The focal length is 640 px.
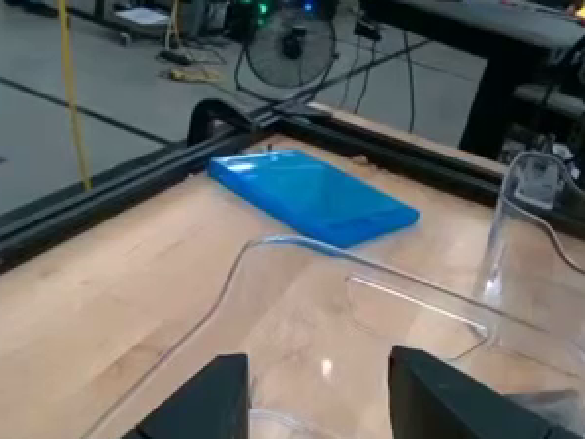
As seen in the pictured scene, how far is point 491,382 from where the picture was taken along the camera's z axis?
0.435 meters

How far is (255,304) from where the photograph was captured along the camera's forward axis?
457mm

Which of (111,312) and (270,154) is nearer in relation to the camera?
(111,312)

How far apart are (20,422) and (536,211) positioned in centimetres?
57.4

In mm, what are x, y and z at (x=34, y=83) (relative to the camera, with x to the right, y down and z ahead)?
(-1240, -650, 3023)

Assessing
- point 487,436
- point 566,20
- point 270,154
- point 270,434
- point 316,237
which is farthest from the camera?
point 566,20

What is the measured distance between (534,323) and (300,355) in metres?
0.211

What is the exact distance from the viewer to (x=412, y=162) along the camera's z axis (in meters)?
0.763

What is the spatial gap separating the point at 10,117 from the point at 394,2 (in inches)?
78.23

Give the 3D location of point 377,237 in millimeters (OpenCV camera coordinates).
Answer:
(78, 17, 600)

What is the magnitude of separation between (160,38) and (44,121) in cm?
147.3

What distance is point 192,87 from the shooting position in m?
3.495

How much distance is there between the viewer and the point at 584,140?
0.690 metres

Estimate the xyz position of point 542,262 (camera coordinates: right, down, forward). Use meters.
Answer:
(0.240, 0.043, 0.628)

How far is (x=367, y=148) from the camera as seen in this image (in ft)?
2.550

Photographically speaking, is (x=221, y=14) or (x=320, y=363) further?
(x=221, y=14)

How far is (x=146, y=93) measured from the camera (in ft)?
10.601

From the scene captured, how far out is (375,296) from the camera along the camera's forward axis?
19.81 inches

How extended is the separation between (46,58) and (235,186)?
10.387 ft

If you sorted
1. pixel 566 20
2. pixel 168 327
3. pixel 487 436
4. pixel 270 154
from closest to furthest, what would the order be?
pixel 487 436
pixel 168 327
pixel 270 154
pixel 566 20

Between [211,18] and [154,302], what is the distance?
3737 mm

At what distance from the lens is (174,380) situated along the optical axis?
369mm
